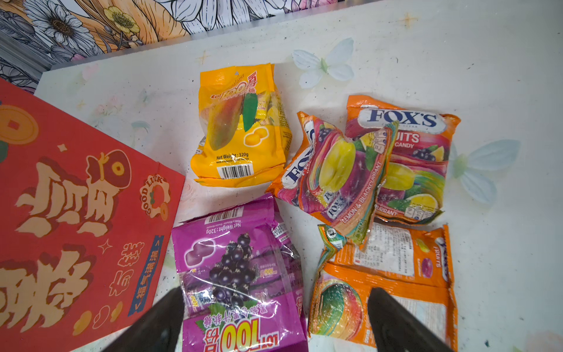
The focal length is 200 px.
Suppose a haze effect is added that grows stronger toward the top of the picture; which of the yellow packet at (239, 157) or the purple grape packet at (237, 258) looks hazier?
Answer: The yellow packet
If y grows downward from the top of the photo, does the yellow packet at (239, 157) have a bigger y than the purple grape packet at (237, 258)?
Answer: No
